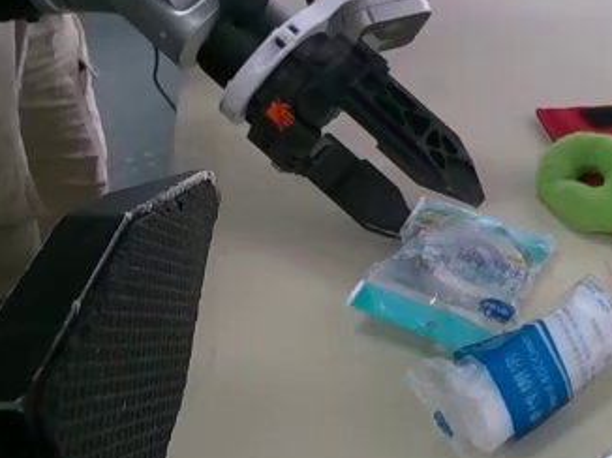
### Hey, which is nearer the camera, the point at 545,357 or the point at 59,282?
the point at 59,282

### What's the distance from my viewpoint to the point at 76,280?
3in

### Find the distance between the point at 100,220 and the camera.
3in

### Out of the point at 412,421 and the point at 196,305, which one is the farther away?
the point at 412,421

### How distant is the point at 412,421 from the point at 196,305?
10in

